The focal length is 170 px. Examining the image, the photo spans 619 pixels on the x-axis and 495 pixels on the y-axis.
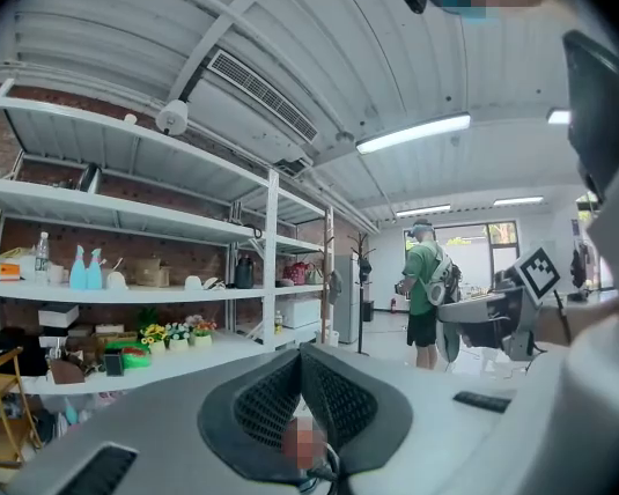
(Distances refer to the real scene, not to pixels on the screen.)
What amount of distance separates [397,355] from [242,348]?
85.88 inches

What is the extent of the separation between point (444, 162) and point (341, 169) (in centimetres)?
173.5

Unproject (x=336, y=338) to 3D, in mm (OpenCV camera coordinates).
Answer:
(347, 1141, 2018)

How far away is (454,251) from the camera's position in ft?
14.83

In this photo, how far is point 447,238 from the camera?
184.07 inches

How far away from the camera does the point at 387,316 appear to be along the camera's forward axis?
452.8 centimetres

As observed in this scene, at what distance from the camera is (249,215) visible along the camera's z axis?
1.91 m

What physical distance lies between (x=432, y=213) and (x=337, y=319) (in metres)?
4.51

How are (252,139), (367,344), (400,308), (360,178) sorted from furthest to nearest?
1. (400,308)
2. (360,178)
3. (367,344)
4. (252,139)

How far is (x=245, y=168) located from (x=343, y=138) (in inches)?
45.45

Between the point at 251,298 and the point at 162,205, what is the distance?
4.240 ft

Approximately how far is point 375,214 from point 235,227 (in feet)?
15.35

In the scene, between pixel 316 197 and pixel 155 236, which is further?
pixel 316 197

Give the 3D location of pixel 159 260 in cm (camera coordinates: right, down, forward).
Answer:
(-91.9, 6.4, 85.7)

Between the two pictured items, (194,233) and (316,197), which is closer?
(194,233)

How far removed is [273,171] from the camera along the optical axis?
140.1cm

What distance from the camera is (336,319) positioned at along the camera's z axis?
270.4cm

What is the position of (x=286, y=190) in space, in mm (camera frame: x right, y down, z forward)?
(-336, -855, 2535)

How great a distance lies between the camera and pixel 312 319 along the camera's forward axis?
1.78 m

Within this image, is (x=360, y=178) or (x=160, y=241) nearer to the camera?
(x=160, y=241)

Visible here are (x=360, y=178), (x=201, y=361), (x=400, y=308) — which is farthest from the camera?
(x=400, y=308)

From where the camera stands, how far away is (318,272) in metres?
1.90

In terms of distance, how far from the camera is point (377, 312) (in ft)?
16.33
